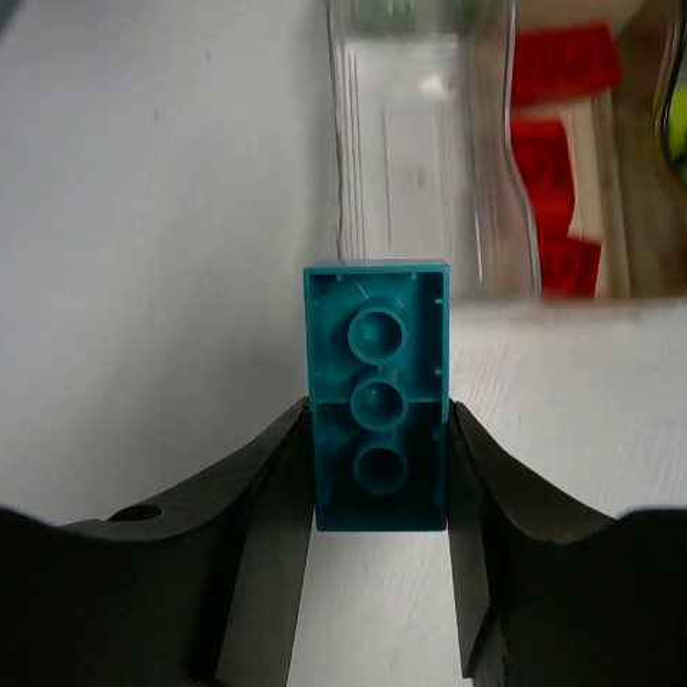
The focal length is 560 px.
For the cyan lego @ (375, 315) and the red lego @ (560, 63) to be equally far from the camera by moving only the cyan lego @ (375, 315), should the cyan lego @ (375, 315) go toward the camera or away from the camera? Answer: away from the camera
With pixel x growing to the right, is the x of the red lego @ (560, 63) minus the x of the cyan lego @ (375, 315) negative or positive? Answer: positive
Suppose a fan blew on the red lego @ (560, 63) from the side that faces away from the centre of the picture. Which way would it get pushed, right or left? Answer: left
